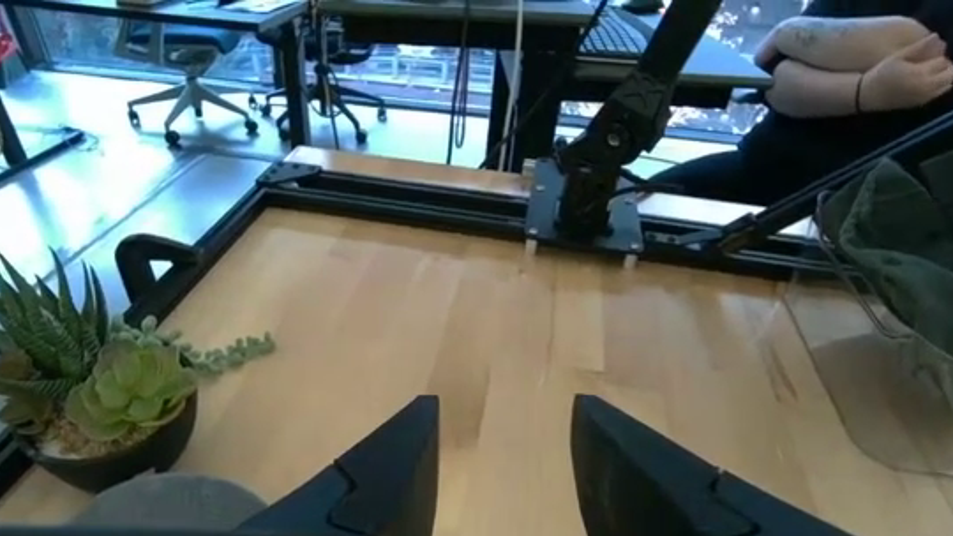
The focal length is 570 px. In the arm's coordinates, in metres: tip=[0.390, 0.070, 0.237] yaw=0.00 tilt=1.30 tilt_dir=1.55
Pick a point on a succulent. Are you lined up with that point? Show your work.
Succulent: pixel (97, 381)
Where the gripper would land, going straight down: below the picture
Offset right in the picture ~ -0.203 m
Offset up in the picture ~ 0.172 m
Picture right, in the arm's axes = (cos(yaw), sin(yaw)) = (cos(0.00), sin(0.00)) = (1.000, 0.000)
Picture up, in the arm's axes = (-sin(yaw), cos(yaw)) = (0.000, 1.000)
Move = offset right * picture right + offset up * picture up = -0.203 * (1.000, 0.000) + 0.172 * (0.000, 1.000) = (-0.203, 0.172) m
Target = tip + move = (0.390, 0.070) + (-0.203, 0.172) = (0.187, 0.242) m
Length of the move = sqrt((-0.203)**2 + 0.172**2) = 0.266 m
Lined up (within 0.02 m)? 0.266 >= 0.02, so no
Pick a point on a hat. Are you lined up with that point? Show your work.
Hat: pixel (157, 503)
Where the gripper would land, going straight down: below the picture
Offset right in the picture ~ -0.156 m
Offset up in the picture ~ 0.119 m
Picture right, in the arm's axes = (cos(yaw), sin(yaw)) = (cos(0.00), sin(0.00)) = (1.000, 0.000)
Picture up, in the arm's axes = (-sin(yaw), cos(yaw)) = (0.000, 1.000)
Move = offset right * picture right + offset up * picture up = -0.156 * (1.000, 0.000) + 0.119 * (0.000, 1.000) = (-0.156, 0.119) m
Target = tip + move = (0.390, 0.070) + (-0.156, 0.119) = (0.234, 0.189) m
Length of the move = sqrt((-0.156)**2 + 0.119**2) = 0.196 m
Lined up (within 0.02 m)? 0.196 >= 0.02, so no
